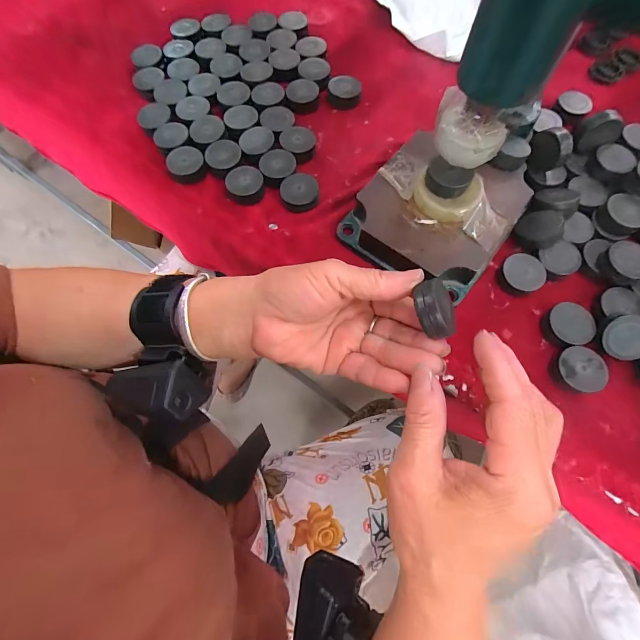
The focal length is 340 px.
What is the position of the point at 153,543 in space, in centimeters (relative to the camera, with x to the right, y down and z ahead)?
(-8.7, 11.7, 17.7)

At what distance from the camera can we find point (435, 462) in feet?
0.536

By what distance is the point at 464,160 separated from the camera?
21.5 centimetres

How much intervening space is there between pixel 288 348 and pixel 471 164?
6.54 inches

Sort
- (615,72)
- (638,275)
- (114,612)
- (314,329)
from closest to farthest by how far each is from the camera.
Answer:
(114,612) < (314,329) < (638,275) < (615,72)

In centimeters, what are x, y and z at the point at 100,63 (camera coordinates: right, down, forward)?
(-22.9, -26.8, 35.4)

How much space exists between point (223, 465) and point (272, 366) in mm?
672

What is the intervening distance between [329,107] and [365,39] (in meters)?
0.116

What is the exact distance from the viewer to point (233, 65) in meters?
0.354

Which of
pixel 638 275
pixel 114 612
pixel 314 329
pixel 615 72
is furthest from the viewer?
pixel 615 72

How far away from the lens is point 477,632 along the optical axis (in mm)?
159

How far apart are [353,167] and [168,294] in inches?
8.27

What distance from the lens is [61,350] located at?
0.790ft

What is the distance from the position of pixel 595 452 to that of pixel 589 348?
7.2 centimetres

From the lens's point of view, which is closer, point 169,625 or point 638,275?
point 169,625

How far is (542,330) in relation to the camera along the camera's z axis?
263 millimetres

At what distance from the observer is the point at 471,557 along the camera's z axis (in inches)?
5.83

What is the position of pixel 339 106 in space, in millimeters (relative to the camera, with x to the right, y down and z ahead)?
(20, -219, 348)

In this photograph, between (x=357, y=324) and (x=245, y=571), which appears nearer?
(x=357, y=324)

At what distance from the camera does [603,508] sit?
236mm

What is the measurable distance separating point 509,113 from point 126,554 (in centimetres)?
31.1

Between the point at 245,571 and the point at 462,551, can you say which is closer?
the point at 462,551

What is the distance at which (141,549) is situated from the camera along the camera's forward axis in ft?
0.562
